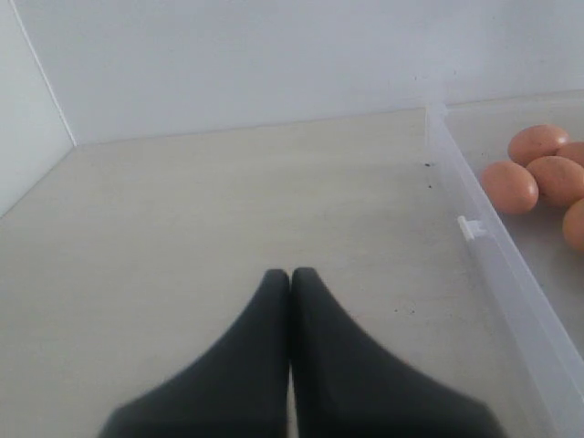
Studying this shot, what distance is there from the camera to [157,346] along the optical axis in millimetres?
276

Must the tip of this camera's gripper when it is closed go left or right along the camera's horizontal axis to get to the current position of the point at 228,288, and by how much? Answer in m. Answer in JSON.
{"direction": "left", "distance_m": 0.044}

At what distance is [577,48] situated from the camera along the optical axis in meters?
0.476

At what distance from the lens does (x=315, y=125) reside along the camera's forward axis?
52.5 cm

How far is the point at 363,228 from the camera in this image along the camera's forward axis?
0.347 metres

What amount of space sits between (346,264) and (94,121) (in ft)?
1.274

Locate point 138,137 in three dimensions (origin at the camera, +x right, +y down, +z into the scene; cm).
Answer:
(-18.8, -7.6, 55.7)

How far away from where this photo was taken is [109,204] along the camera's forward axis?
434mm

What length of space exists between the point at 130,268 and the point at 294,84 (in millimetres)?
277

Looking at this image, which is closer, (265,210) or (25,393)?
(25,393)

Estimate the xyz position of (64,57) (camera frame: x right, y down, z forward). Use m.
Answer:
(-0.251, -0.158, 0.504)

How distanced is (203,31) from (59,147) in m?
0.225

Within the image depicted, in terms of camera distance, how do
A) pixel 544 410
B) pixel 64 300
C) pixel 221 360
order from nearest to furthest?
1. pixel 221 360
2. pixel 544 410
3. pixel 64 300

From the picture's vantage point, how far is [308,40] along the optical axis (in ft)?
1.579

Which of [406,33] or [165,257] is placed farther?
[406,33]

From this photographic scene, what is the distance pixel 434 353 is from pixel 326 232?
0.129 metres

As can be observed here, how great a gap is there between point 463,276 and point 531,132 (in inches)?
5.80

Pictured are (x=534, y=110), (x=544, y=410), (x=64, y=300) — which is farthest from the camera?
(x=534, y=110)

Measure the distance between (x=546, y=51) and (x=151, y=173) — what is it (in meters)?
0.437

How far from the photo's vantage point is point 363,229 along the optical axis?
346 mm

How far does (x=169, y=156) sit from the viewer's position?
0.509m

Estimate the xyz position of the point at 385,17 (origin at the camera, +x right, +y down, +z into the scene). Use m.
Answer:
(0.098, -0.186, 0.466)

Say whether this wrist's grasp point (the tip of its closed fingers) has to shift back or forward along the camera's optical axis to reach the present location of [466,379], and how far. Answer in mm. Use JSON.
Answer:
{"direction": "forward", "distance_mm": 111}

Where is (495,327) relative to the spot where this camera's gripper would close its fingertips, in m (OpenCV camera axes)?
(0.114, 0.041, 0.136)

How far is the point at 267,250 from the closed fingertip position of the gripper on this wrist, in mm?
220

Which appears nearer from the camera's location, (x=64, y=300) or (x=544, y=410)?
(x=544, y=410)

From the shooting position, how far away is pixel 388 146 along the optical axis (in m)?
0.456
